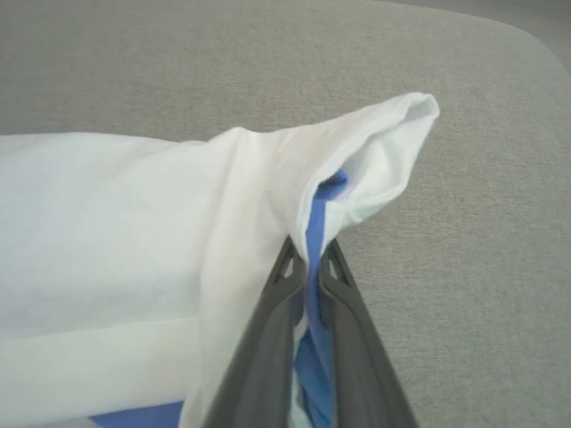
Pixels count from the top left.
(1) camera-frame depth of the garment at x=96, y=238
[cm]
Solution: 16.9 centimeters
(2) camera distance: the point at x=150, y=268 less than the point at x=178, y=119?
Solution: yep
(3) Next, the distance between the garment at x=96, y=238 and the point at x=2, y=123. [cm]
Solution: 11.3 centimeters
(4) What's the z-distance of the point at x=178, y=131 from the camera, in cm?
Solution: 20.2 centimeters
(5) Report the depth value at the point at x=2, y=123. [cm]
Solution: 19.6 centimeters
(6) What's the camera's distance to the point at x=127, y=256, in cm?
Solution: 16.8 centimeters
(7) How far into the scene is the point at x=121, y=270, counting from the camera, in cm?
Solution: 16.6 centimeters
